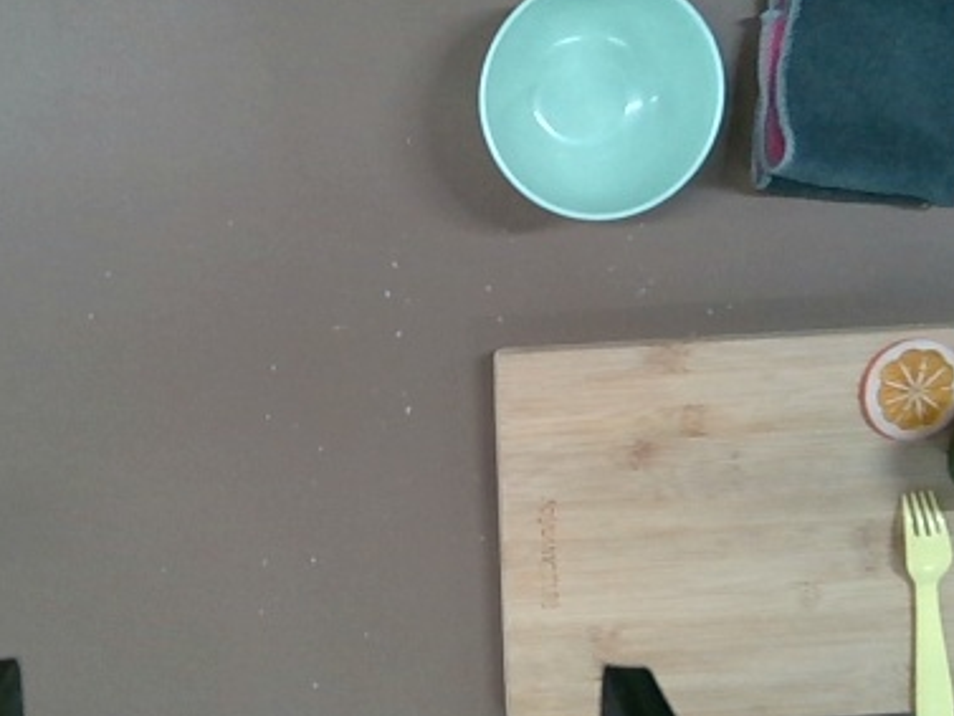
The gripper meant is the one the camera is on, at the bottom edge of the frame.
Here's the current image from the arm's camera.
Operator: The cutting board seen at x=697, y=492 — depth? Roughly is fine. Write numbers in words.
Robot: fifty-six centimetres
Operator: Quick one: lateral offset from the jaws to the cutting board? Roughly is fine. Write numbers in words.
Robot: nineteen centimetres to the right
